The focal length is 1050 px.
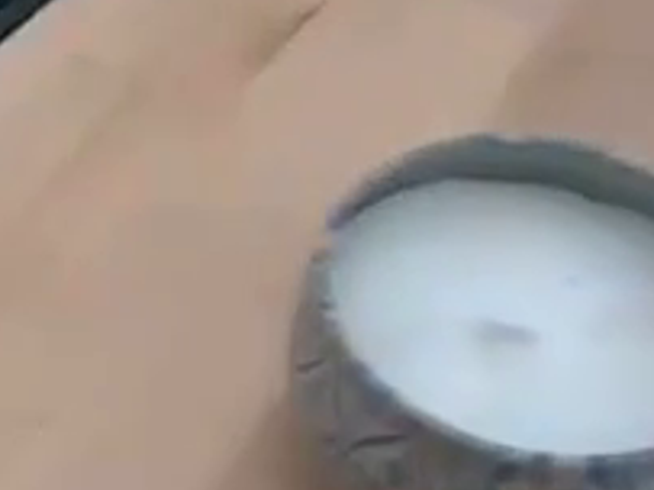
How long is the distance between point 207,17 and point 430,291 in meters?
0.119

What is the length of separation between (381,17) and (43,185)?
3.50 inches

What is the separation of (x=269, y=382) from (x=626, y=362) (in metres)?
0.056

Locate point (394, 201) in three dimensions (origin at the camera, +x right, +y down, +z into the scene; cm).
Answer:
(0.9, -0.6, 16.0)

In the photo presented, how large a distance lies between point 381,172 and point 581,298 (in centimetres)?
3.2

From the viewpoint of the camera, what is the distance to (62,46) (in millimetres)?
234

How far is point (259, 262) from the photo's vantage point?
193 mm

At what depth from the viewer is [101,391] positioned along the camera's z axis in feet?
0.557

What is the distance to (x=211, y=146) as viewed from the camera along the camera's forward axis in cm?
21.5

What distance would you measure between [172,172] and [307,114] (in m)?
0.032

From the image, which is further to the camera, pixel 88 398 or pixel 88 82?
pixel 88 82

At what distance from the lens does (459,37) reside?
0.805 ft

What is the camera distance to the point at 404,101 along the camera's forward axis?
0.228 m

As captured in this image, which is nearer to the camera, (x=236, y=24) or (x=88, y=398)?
(x=88, y=398)

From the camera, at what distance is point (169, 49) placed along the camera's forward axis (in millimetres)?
236

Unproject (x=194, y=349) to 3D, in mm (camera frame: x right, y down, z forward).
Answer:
(-23, 18, 178)

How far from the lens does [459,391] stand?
0.139m

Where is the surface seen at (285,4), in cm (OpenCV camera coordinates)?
(-1.1, -5.4, 25.0)

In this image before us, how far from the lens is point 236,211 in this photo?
7.96 inches

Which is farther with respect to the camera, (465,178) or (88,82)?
(88,82)

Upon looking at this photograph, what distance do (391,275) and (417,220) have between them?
0.036 ft
